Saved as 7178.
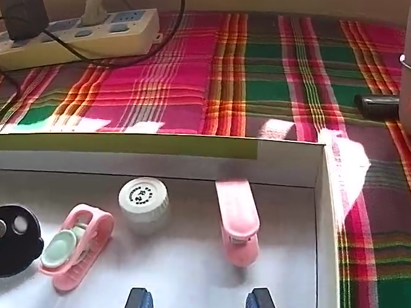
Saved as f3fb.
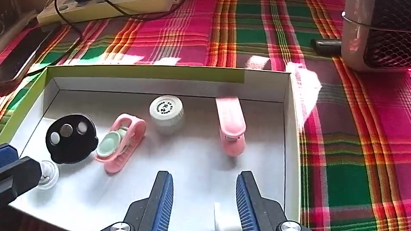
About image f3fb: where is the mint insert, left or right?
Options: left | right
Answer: left
